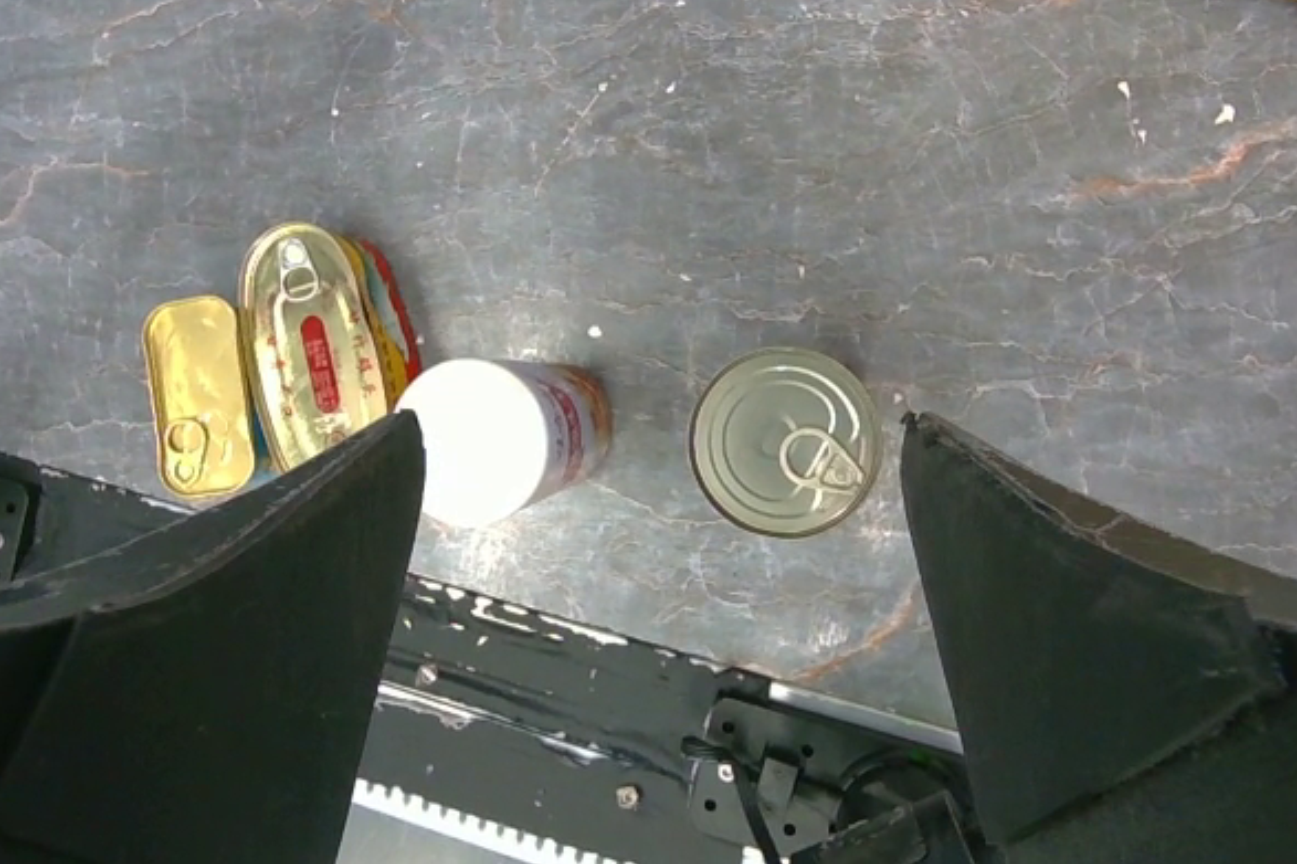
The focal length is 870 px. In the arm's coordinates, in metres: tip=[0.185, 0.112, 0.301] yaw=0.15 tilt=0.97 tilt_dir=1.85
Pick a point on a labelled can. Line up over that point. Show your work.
Labelled can: pixel (191, 332)
Where the gripper would land: (747, 420)
Error right in the picture ≈ -0.288 m
Error up in the picture ≈ 0.042 m
Picture right, in the arm's axes = (cos(yaw), sin(yaw)) = (cos(0.15), sin(0.15)) = (0.989, 0.149)
Picture up, in the arm's axes = (-sin(yaw), cos(yaw)) = (-0.149, 0.989)
Move = error right × picture right + error up × picture up = -0.288 × (0.989, 0.149) + 0.042 × (-0.149, 0.989) = (-0.291, -0.001) m
New position = tip + move = (0.185, 0.112) + (-0.291, -0.001) = (-0.106, 0.111) m
Length of the move = √((-0.291)² + (-0.001)²) = 0.291 m
Lined up before moving (within 0.02 m)? 0.291 ≥ 0.02, so no
